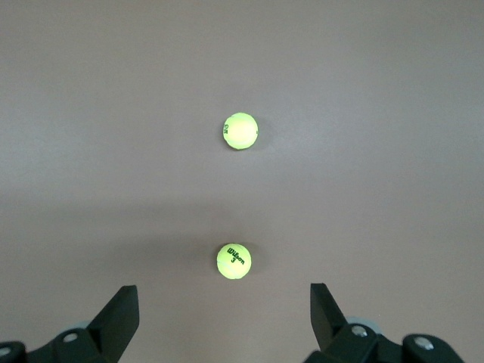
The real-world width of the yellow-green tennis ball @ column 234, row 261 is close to 0.063 metres.
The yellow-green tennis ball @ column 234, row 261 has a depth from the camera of 0.547 metres.
